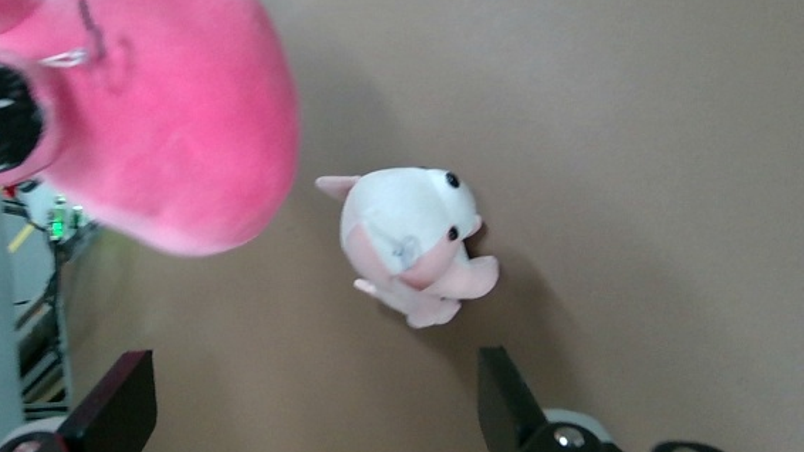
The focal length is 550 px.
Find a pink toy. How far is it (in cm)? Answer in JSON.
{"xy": [408, 219], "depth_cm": 42.3}
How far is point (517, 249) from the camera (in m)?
0.52
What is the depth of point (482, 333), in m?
0.52
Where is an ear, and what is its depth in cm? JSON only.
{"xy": [335, 186], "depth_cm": 48.7}
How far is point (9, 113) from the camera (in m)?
0.27
